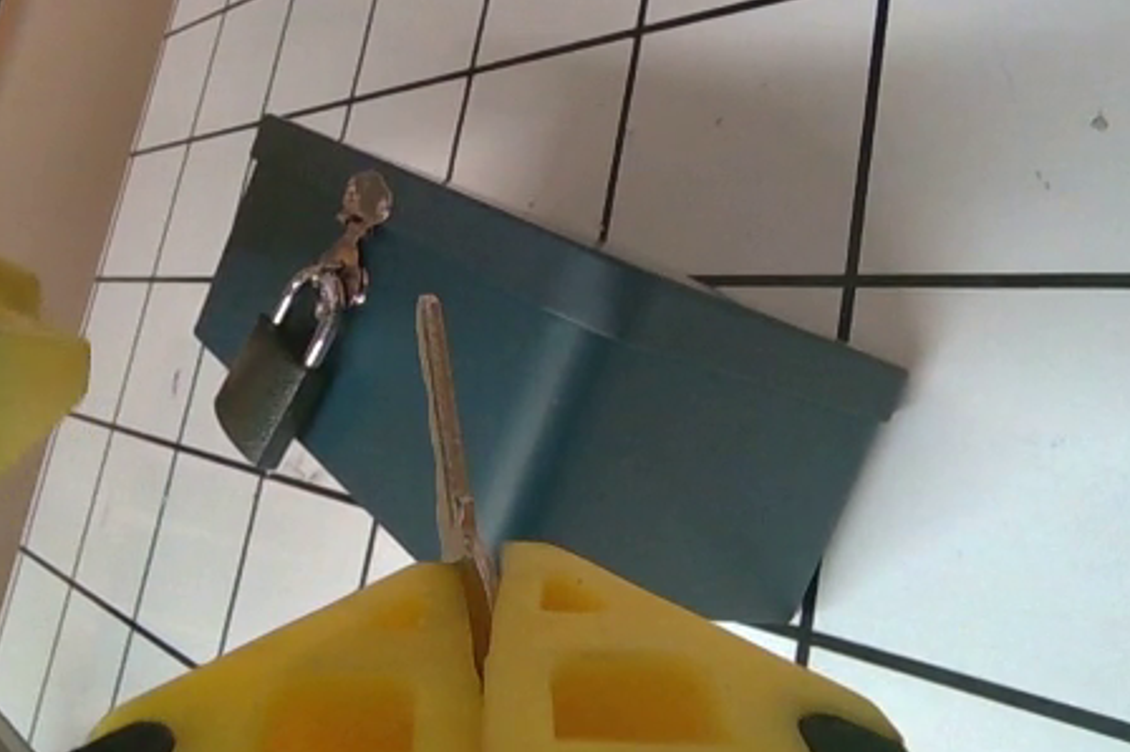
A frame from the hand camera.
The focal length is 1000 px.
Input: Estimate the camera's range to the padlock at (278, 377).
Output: about 253 mm
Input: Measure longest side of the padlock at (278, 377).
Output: about 52 mm
